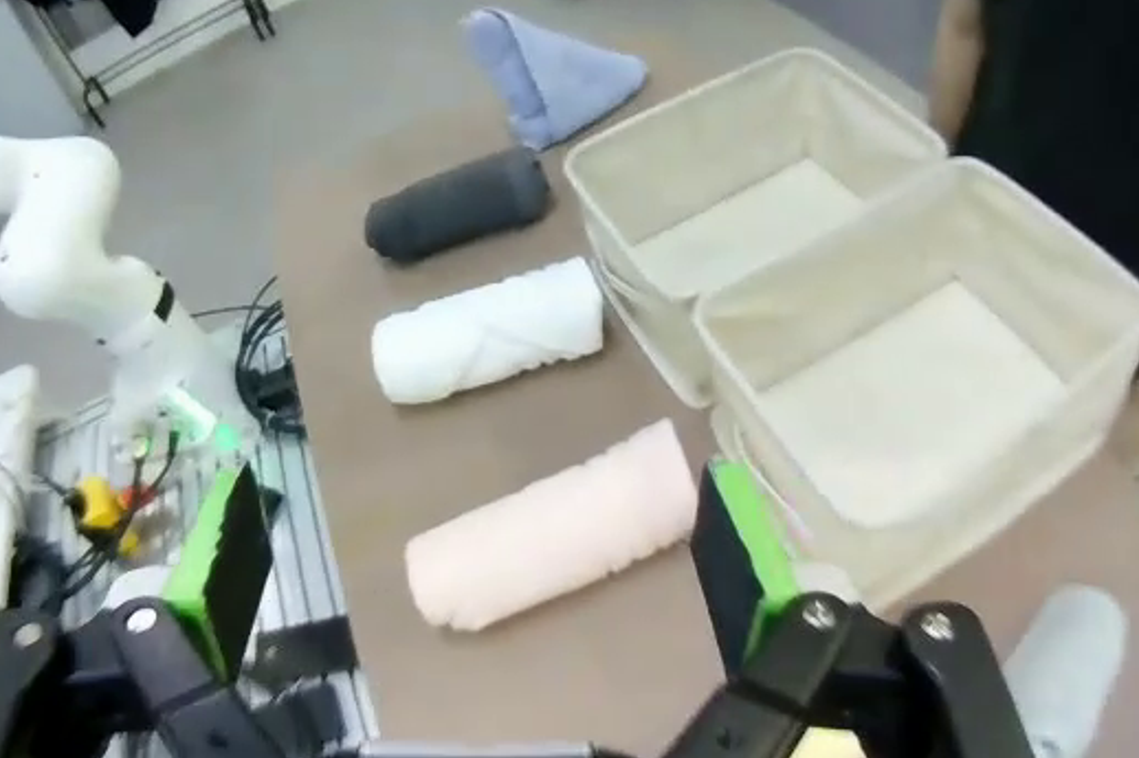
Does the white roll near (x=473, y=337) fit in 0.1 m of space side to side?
yep
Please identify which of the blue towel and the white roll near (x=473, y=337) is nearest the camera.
the white roll
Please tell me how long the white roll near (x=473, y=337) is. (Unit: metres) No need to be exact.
roughly 0.21 m
